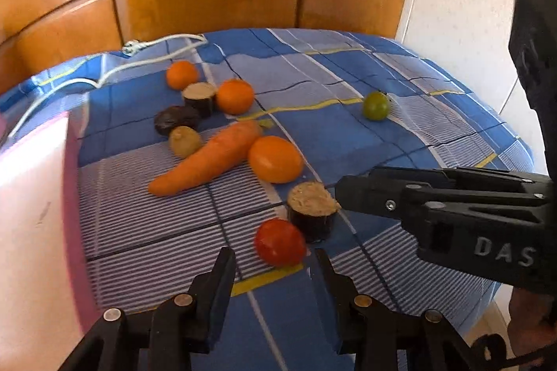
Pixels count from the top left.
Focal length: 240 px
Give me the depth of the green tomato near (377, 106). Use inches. Approx. 9.0 in.
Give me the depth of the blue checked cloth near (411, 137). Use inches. Approx. 8.6 in.
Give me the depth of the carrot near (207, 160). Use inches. Approx. 6.5 in.
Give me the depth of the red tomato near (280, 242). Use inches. Approx. 4.9 in.
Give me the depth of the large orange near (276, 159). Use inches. Approx. 6.5 in.
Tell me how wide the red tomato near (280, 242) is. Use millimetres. Approx. 26 mm.
